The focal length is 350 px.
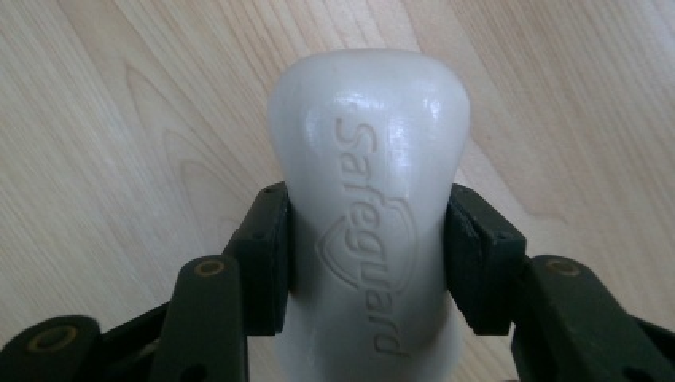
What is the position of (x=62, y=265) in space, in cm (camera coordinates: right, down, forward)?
(-12.4, 3.4, 15.6)

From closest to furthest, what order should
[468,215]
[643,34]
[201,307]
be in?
[201,307]
[468,215]
[643,34]

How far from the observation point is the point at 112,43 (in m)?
0.145

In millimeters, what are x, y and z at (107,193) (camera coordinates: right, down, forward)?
(-101, 1, 152)

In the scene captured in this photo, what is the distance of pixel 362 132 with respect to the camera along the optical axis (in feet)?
0.251

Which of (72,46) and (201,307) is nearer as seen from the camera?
(201,307)

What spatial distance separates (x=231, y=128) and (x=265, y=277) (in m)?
0.093

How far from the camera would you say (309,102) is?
0.078m

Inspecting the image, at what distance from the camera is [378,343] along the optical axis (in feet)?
0.271

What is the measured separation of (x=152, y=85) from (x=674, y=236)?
0.235 meters

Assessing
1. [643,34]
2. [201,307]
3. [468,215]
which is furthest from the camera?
[643,34]

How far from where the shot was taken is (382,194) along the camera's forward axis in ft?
0.259

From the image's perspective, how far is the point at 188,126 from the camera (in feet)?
0.487

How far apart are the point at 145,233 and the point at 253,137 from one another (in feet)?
0.214

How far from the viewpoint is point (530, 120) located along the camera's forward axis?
146mm

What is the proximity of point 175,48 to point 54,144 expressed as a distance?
68 mm

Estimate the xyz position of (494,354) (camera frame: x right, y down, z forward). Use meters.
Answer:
(0.072, 0.075, 0.157)

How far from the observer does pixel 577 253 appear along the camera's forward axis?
0.152 meters

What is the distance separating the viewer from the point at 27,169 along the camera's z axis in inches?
5.96

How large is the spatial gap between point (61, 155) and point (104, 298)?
0.067m

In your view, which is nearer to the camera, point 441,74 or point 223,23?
point 441,74

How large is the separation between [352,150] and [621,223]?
0.469ft

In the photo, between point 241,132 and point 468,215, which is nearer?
point 468,215
